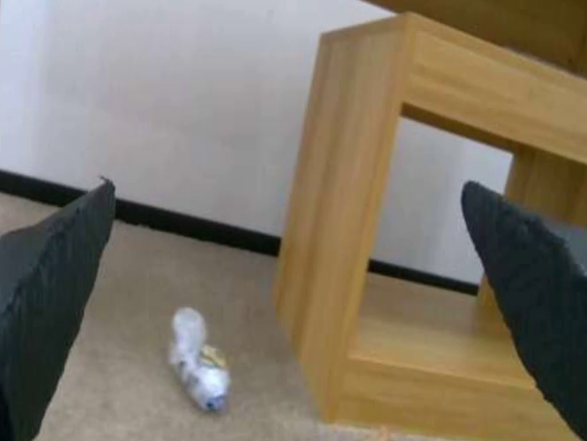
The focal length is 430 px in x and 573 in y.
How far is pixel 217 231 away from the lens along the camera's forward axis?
1232mm

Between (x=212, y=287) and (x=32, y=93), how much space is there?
0.619 metres

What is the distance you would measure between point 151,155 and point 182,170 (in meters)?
0.091

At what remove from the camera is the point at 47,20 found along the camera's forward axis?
102.4cm

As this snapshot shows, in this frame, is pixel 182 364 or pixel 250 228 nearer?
pixel 182 364

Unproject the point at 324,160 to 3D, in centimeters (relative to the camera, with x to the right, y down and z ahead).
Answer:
(5.5, -8.7, 82.3)

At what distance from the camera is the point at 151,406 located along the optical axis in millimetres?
582

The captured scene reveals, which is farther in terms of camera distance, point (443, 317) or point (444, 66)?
point (443, 317)

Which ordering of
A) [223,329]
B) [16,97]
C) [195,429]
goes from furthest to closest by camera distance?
[16,97] → [223,329] → [195,429]

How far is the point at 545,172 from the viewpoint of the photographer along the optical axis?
1.031 meters

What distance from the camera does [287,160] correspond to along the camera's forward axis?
1.270m

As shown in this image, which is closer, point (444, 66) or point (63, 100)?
point (444, 66)

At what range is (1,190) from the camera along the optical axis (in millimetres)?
1056

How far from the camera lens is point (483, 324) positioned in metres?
1.015

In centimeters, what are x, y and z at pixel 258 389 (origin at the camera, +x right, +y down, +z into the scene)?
(-6.0, 20.6, 69.7)

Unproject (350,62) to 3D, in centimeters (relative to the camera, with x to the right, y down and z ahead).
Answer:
(9.8, -21.4, 77.3)

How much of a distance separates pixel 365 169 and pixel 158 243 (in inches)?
25.18

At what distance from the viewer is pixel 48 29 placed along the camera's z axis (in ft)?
3.374

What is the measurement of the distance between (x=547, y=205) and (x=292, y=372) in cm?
67.1

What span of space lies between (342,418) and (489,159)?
100.9 centimetres

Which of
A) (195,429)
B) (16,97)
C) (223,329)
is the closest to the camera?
(195,429)

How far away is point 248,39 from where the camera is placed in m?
1.174

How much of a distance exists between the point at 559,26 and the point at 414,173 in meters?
0.471
